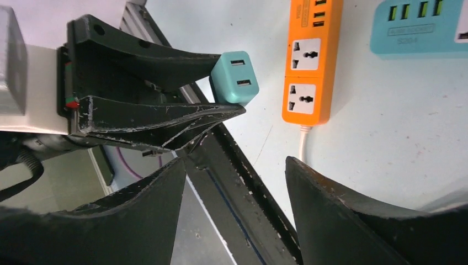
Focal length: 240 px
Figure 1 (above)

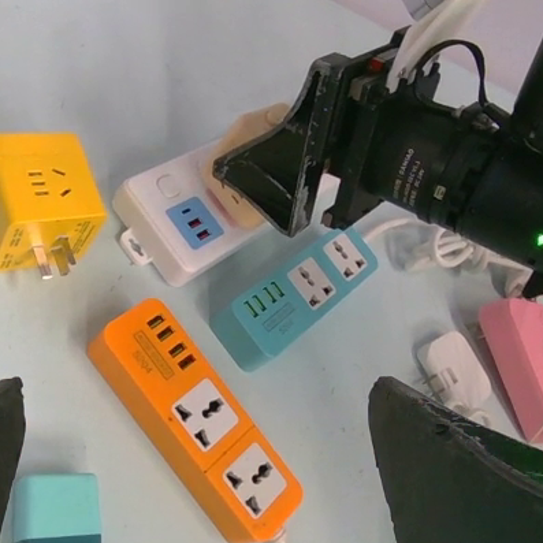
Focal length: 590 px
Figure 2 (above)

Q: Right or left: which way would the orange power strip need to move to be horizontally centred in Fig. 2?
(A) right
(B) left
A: (A)
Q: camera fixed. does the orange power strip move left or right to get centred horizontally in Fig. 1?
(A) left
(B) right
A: (A)
